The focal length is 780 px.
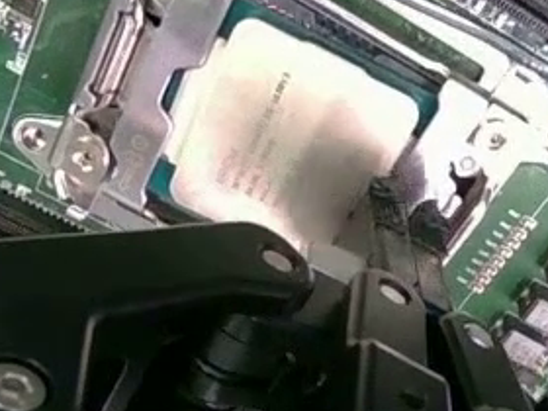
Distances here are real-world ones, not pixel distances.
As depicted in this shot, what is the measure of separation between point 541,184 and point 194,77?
7.4 centimetres

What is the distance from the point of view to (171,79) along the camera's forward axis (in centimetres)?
15.5

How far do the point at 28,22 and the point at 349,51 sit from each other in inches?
2.52

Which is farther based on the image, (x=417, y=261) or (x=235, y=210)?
(x=235, y=210)

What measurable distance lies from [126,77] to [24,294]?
8.0 centimetres

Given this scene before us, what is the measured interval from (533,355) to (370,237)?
2.38 inches

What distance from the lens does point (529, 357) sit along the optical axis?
17.2cm

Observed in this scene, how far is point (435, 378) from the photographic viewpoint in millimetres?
96

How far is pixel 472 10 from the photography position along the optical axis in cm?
14.5

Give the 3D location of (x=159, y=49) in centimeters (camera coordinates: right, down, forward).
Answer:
(-2.1, -2.9, 15.2)

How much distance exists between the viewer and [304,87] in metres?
0.149

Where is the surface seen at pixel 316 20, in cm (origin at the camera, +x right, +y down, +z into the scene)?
(0.8, -3.4, 14.7)

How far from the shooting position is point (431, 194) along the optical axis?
156 millimetres

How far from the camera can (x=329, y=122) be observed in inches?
5.96

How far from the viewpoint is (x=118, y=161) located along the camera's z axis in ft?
0.539

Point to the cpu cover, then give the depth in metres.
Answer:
[126, 44], 0.153 metres

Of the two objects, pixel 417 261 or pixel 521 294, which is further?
pixel 521 294

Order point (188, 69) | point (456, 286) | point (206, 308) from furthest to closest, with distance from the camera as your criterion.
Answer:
point (456, 286) > point (188, 69) > point (206, 308)
